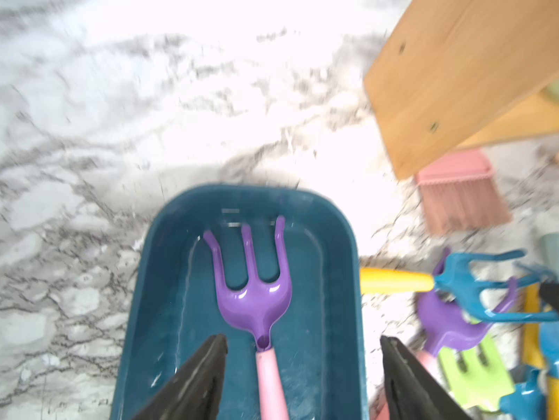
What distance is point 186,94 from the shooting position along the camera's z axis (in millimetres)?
300

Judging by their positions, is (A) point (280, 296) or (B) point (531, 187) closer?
(A) point (280, 296)

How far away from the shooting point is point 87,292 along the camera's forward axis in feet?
0.76

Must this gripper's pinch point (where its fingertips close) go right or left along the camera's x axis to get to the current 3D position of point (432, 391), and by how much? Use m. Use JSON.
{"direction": "right", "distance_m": 0.033}

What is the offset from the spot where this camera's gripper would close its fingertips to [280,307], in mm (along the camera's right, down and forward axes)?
(-7, 35, 130)

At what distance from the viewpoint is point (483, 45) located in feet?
0.58

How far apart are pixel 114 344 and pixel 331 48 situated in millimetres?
420

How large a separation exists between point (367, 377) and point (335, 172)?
21.1 cm

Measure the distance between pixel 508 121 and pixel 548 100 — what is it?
0.07m

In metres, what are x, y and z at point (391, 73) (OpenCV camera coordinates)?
(0.135, -0.152, 0.272)

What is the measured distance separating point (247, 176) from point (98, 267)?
0.533ft

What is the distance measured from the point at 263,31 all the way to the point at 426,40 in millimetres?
219

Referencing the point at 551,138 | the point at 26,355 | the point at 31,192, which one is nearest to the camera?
the point at 26,355

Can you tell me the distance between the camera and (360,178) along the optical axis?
287mm

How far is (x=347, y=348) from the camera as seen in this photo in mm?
186

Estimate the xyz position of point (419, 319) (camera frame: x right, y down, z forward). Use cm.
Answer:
(15.6, 11.4, 24.5)

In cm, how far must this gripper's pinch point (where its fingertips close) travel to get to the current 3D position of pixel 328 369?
15.6

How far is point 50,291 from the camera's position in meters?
0.23

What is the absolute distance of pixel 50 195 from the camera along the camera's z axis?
25.3 centimetres

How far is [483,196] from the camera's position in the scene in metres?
0.29

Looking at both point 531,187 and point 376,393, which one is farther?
point 531,187

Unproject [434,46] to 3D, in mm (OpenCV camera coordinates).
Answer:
(150, -148, 215)

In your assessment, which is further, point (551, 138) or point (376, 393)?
point (551, 138)

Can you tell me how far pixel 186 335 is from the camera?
22.1 centimetres

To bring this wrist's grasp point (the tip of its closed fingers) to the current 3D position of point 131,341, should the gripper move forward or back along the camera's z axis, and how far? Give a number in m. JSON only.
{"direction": "forward", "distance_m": 0.064}

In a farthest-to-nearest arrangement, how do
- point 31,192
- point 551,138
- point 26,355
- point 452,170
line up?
point 551,138
point 452,170
point 31,192
point 26,355
